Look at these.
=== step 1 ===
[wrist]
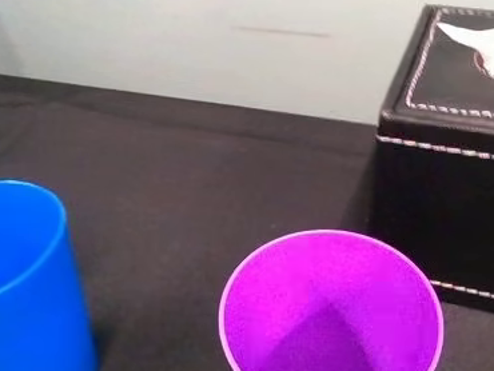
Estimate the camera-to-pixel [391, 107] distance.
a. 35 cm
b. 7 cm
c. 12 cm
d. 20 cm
d.
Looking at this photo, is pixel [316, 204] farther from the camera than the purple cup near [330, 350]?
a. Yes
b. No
a.
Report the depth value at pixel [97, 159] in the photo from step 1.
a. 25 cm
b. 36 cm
b.
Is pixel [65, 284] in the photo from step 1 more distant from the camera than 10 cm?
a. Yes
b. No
a.
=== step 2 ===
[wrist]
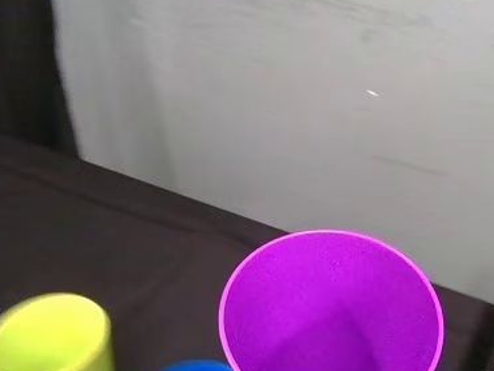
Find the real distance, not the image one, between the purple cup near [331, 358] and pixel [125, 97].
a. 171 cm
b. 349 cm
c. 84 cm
c.
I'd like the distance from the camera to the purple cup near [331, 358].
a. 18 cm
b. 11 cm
a.
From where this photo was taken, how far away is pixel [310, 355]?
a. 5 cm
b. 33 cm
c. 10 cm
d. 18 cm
d.
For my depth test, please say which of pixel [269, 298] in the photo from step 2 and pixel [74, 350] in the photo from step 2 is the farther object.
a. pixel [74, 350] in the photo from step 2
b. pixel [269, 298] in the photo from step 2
a.
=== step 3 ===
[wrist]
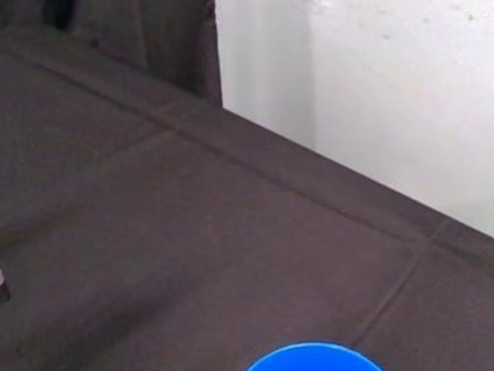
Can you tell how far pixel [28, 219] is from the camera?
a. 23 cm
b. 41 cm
b.
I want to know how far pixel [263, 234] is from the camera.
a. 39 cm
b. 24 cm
a.
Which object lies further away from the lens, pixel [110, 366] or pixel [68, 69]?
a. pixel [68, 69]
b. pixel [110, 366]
a.
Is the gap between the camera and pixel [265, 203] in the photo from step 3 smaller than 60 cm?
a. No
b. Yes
b.
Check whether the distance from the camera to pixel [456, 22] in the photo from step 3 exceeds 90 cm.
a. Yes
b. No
b.
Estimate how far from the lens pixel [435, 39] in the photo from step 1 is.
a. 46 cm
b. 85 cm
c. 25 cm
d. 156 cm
c.
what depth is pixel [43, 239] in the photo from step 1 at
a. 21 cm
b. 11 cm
a.
